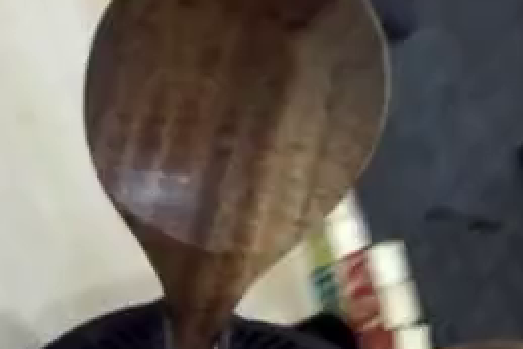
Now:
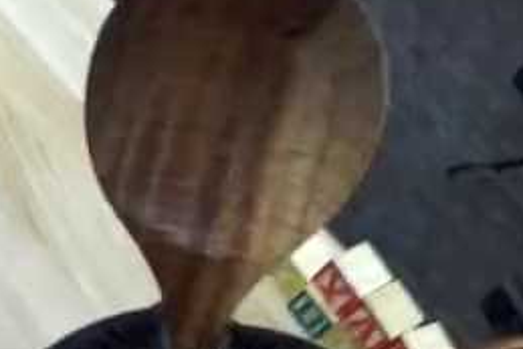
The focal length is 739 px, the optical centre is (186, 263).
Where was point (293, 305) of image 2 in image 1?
[318, 275]
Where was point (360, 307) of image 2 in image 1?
[371, 294]
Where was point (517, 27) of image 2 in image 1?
out of view
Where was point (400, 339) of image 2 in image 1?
[392, 331]
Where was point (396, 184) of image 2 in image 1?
[382, 202]
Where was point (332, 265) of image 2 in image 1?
[363, 252]
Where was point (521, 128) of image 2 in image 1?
[506, 195]
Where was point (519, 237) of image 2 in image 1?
[467, 290]
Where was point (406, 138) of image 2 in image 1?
[407, 165]
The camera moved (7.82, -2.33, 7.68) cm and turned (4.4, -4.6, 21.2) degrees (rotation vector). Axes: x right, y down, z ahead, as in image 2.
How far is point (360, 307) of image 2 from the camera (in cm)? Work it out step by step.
Match in image 1: (371, 294)
Lens distortion: small
Corrected for the turn = (371, 294) rotated by (-4.4, 4.6, -21.2) degrees = (444, 269)
Disparity in x = 444 - 360 = 84 px
Pixels from centre = 444 - 186 = 258 px
Depth = (focal length · move right - pixels from centre · move ahead) / disparity = (739 · 7.82 - 258 · 7.68) / 84 = (5778.98 - 1981.44) / 84 = 3797.54 / 84 = 45.2 cm
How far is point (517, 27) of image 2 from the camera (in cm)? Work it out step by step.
Match in image 1: out of view, so can't triangulate
Estimated depth ≈ 239.4 cm
